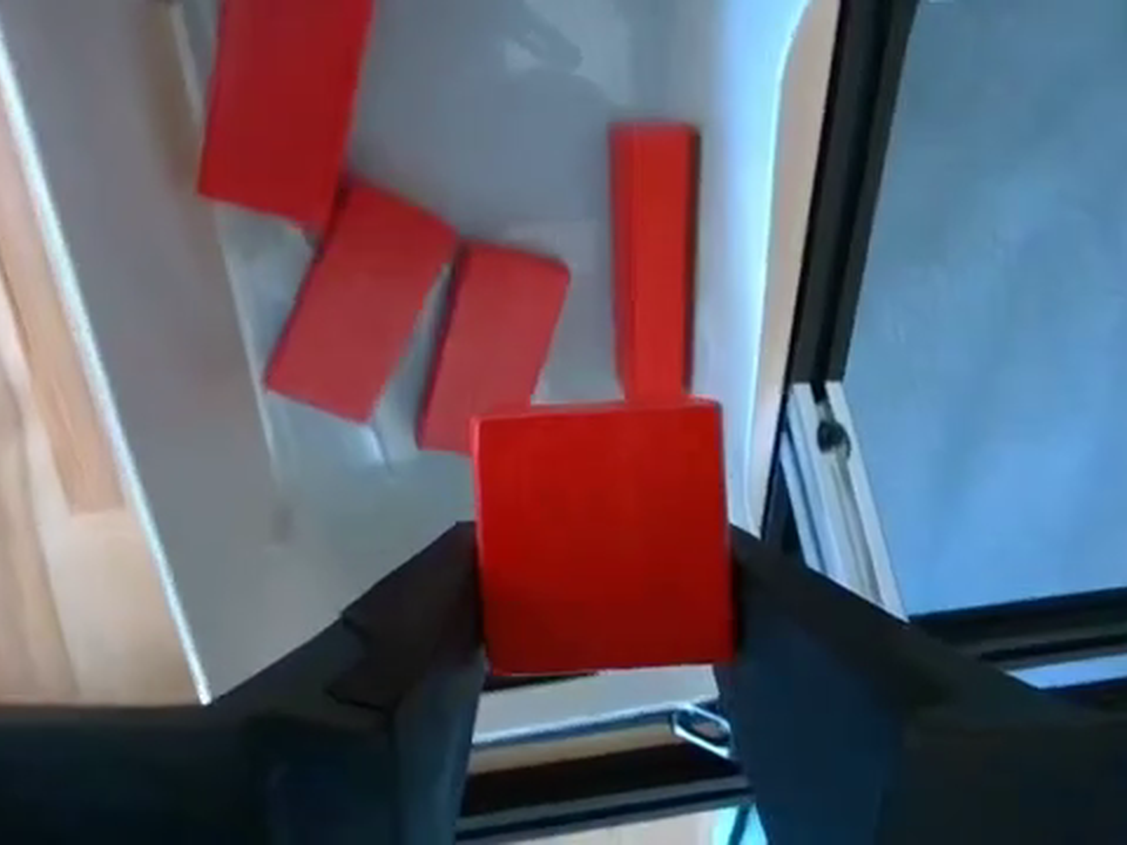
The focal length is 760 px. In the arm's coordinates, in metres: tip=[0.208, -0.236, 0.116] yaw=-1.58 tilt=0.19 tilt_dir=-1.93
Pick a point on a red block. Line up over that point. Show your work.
Red block: pixel (602, 529)
Spot straight below the gripper: (605, 562)
Gap right in the image ≈ -0.005 m
Gap up in the image ≈ 0.015 m
Image right, in the arm's axes = (cos(yaw), sin(yaw)) = (cos(-1.58), sin(-1.58)) = (-0.009, -1.000)
Image up, in the arm's axes = (-sin(yaw), cos(yaw)) = (1.000, -0.009)
Move = gap right × image right + gap up × image up = -0.005 × (-0.009, -1.000) + 0.015 × (1.000, -0.009) = (0.015, 0.005) m
New position = tip + move = (0.208, -0.236) + (0.015, 0.005) = (0.223, -0.231) m
Distance to move = √(0.015² + 0.005²) = 0.016 m
Lined up before moving (within 0.02 m)? 0.016 < 0.02, so yes
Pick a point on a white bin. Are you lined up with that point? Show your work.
White bin: pixel (111, 353)
Spot straight below the gripper: (605, 562)
Gap right in the image ≈ -0.078 m
Gap up in the image ≈ 0.020 m
Image right, in the arm's axes = (cos(yaw), sin(yaw)) = (cos(-1.58), sin(-1.58)) = (-0.009, -1.000)
Image up, in the arm's axes = (-sin(yaw), cos(yaw)) = (1.000, -0.009)
Move = gap right × image right + gap up × image up = -0.078 × (-0.009, -1.000) + 0.020 × (1.000, -0.009) = (0.021, 0.078) m
New position = tip + move = (0.208, -0.236) + (0.021, 0.078) = (0.229, -0.158) m
Distance to move = √(0.021² + 0.078²) = 0.081 m
Lined up (within 0.02 m)? 0.081 ≥ 0.02, so no
